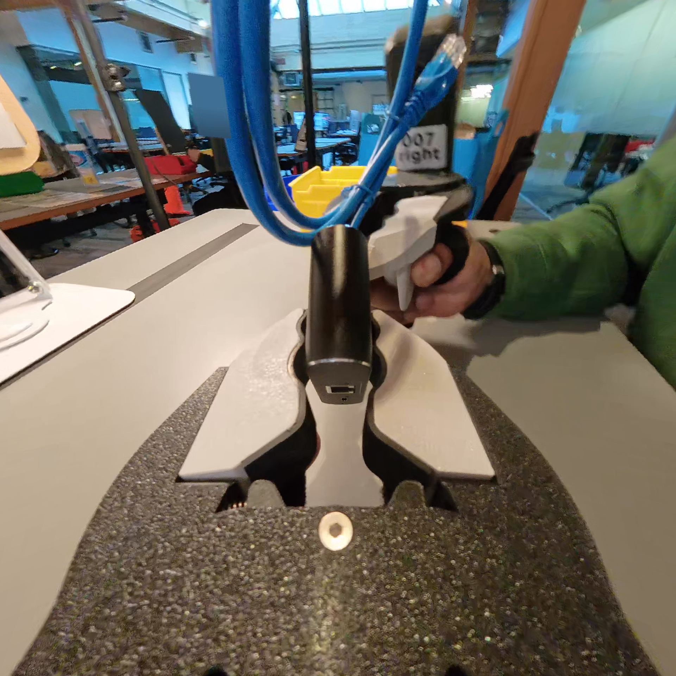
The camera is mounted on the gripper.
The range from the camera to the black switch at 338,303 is 0.09 m.
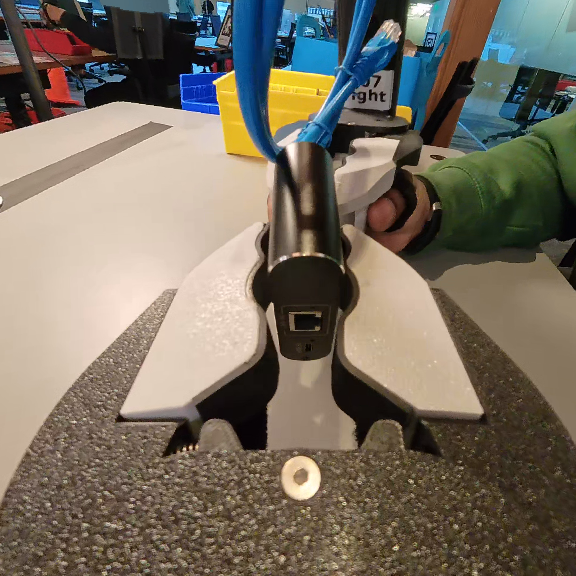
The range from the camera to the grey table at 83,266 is 0.28 m.
